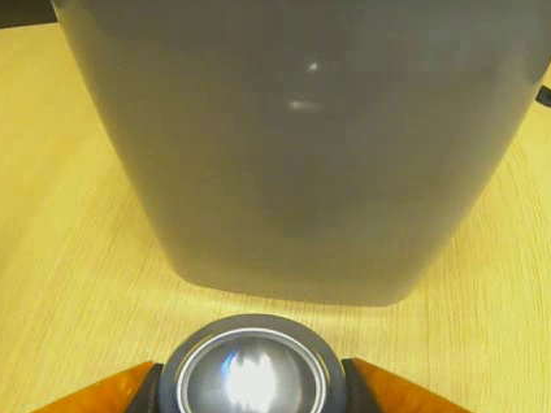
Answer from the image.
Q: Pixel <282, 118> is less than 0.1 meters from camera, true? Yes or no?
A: no
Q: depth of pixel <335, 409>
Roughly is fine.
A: 0.12 meters
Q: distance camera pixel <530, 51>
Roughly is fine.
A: 0.10 meters
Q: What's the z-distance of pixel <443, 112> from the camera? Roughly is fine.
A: 0.12 meters
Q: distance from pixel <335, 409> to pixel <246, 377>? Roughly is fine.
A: 0.03 meters
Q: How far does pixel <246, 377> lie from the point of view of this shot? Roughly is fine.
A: 0.12 meters
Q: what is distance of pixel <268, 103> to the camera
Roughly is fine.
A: 0.13 meters
